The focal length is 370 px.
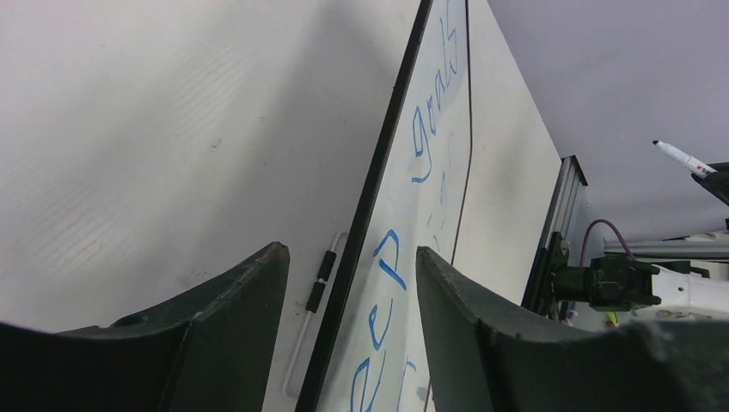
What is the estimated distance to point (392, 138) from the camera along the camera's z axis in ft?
0.545

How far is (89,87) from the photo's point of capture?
0.764 ft

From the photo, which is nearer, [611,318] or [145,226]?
[145,226]

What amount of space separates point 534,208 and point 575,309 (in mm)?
258

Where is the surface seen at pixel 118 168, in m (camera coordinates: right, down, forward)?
(-0.159, -0.027, 0.240)

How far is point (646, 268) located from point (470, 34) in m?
0.448

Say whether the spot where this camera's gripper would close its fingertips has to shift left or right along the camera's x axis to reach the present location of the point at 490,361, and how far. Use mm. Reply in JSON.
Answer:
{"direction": "right", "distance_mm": 26}

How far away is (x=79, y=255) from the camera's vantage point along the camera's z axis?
222 mm

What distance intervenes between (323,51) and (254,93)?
3.74 inches

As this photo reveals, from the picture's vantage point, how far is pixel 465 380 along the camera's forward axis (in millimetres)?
75

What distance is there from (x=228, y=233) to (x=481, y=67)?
474mm

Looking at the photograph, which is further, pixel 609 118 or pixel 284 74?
pixel 609 118

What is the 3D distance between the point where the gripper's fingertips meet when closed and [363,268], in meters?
0.008

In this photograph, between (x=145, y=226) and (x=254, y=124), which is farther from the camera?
(x=254, y=124)

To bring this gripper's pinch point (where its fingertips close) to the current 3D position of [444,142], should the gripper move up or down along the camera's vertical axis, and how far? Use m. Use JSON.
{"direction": "up", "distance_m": 0.071}

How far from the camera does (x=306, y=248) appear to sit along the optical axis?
0.333 meters

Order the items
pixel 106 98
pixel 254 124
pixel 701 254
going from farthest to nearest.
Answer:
pixel 701 254, pixel 254 124, pixel 106 98

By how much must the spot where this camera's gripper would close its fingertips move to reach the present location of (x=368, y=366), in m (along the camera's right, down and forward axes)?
(0.008, 0.055, 0.022)

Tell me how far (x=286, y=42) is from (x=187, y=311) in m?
0.312

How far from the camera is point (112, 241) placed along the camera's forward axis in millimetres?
234

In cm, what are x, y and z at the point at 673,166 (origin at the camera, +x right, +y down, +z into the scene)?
(61.4, -8.6, 72.5)

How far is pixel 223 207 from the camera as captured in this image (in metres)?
0.285

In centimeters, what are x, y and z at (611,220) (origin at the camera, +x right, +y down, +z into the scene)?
(60.5, 2.3, 89.4)

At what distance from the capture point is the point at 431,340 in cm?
11.2

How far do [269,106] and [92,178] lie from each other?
144 mm

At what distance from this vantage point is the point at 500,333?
0.063m

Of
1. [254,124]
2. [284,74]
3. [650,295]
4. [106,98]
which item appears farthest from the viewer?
[650,295]
